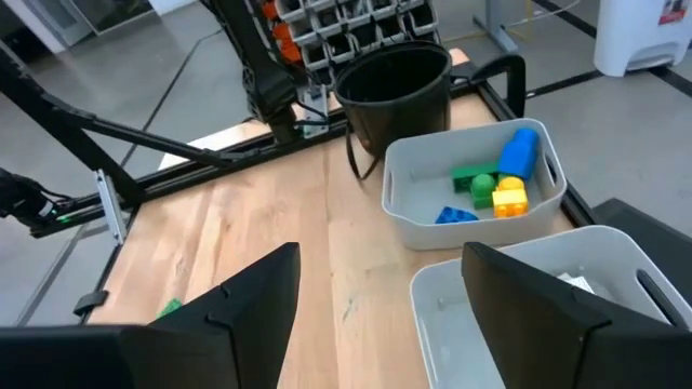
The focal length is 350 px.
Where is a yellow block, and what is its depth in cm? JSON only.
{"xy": [510, 200], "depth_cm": 37.6}
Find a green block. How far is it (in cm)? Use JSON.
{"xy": [483, 182], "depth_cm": 43.7}
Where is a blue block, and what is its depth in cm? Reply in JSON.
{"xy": [520, 151], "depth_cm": 42.0}
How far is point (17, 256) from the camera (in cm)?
244.4
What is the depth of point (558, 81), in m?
1.883
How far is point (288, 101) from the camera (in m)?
0.632
